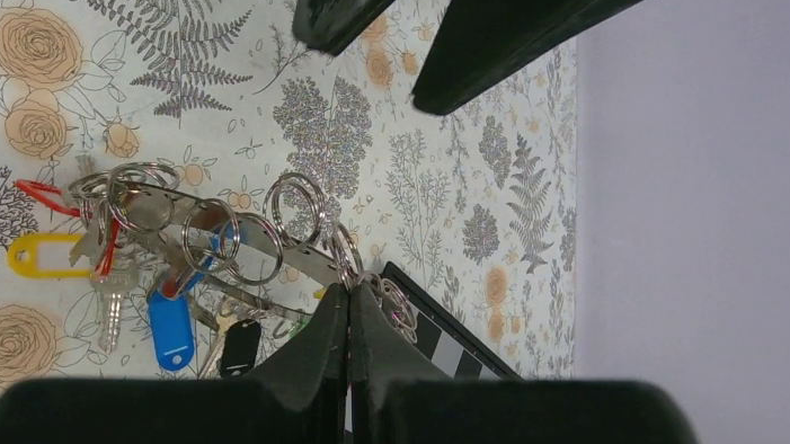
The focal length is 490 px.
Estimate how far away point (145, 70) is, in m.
0.27
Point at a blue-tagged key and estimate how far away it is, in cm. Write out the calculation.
Position in the image: (169, 318)
Opposite edges: (152, 333), (191, 327)
Span in pixels = √((191 − 152)² + (333 − 327)²) = 39 px
Real span ≈ 2.1 cm
Depth = focal length × real span ÷ span in pixels = 490 × 2.1 ÷ 39 = 26.4 cm
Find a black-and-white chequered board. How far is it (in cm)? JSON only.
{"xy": [458, 353], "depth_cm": 42.6}
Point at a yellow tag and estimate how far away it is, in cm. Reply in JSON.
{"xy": [23, 250], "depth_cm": 23.6}
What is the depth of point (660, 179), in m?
0.58
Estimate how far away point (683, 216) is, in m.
0.56
